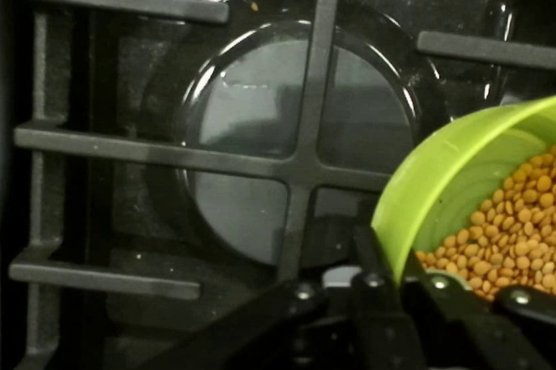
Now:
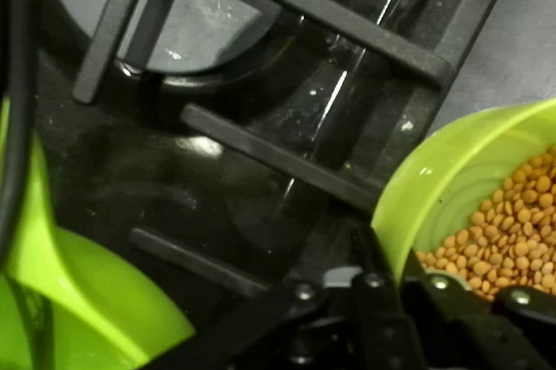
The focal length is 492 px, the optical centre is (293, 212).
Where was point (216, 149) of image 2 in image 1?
hidden
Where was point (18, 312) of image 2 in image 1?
out of view
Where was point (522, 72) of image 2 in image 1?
out of view
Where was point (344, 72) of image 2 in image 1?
hidden
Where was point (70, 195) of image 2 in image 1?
hidden
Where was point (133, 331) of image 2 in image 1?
out of view
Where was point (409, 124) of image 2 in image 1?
hidden
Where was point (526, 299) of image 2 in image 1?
on the gripper
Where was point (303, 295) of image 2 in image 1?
on the gripper
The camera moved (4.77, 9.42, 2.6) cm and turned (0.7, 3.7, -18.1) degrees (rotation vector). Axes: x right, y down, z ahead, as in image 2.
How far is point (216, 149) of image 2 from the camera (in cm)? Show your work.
In image 1: hidden, so can't triangulate
Depth ≈ 27.6 cm
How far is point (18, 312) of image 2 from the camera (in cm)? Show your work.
In image 1: out of view, so can't triangulate
Depth ≈ 20.9 cm
